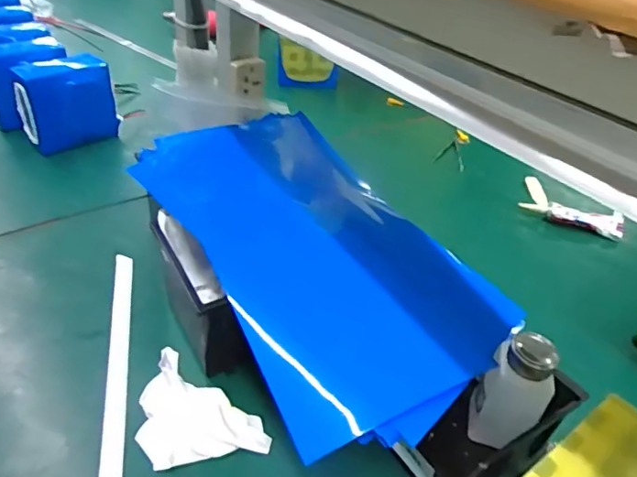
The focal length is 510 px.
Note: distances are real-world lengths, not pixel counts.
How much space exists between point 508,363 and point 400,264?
14.5 cm

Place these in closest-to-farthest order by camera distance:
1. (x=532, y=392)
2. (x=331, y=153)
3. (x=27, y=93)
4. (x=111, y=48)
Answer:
(x=532, y=392) → (x=331, y=153) → (x=27, y=93) → (x=111, y=48)

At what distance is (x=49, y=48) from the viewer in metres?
0.914

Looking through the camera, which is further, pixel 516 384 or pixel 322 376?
pixel 322 376

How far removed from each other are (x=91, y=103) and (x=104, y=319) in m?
0.461

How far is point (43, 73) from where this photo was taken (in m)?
0.816

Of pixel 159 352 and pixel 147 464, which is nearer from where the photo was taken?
pixel 147 464

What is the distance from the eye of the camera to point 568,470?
36.9 centimetres

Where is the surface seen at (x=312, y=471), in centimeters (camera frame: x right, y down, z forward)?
(-0.7, 22.2, 49.3)

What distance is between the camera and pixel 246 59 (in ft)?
2.287

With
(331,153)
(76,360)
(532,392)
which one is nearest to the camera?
(532,392)

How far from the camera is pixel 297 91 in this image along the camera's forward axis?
1.210 meters

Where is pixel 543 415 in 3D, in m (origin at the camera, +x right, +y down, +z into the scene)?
(0.206, 0.163, 0.487)

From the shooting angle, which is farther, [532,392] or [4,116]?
[4,116]

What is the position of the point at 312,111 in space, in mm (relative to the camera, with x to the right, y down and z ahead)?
(-16, -301, 1204)

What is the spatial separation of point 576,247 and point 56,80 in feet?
2.859

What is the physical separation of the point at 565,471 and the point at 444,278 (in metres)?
0.222

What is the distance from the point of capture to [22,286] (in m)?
0.662

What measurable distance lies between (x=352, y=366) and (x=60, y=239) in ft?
1.580

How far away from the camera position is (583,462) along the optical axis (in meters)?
0.373

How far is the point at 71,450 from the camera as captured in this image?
0.479m

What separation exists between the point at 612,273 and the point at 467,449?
0.373 m

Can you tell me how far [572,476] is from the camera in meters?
0.365
